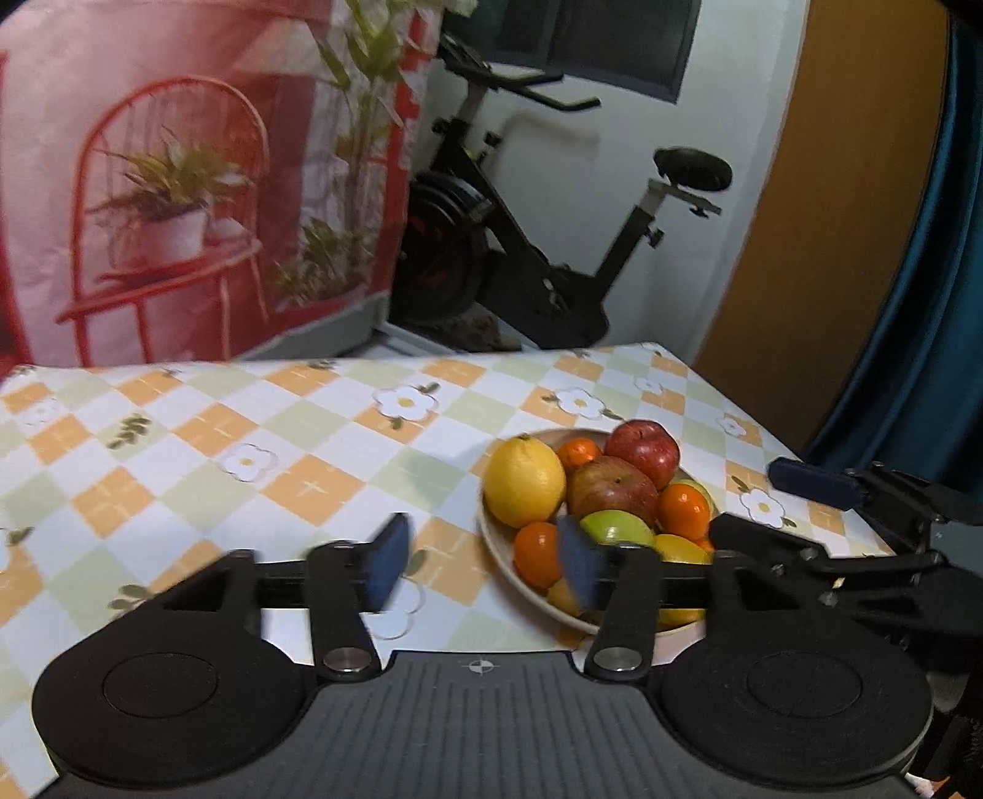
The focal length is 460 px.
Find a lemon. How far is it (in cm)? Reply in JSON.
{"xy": [523, 476], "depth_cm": 28.0}
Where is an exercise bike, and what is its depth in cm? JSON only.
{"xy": [448, 267], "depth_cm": 131.9}
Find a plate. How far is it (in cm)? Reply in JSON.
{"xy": [496, 533], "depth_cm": 28.4}
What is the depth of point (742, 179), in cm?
106.8
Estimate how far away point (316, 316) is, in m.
1.08
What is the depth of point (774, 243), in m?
0.68
